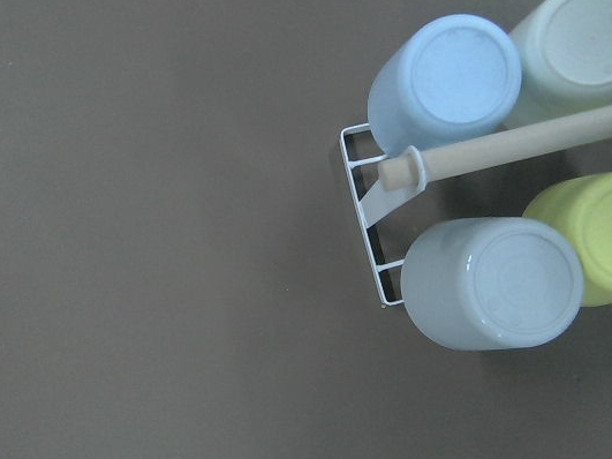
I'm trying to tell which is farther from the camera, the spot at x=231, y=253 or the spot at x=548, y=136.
the spot at x=231, y=253
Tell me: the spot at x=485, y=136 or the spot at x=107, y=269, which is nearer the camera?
the spot at x=485, y=136
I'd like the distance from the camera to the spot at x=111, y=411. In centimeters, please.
38.2 cm
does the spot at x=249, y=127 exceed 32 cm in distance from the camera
yes
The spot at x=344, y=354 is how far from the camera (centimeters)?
39.0 cm
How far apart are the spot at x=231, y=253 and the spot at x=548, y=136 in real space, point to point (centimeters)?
23.7 cm
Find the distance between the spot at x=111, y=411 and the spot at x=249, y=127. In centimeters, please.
23.1 cm
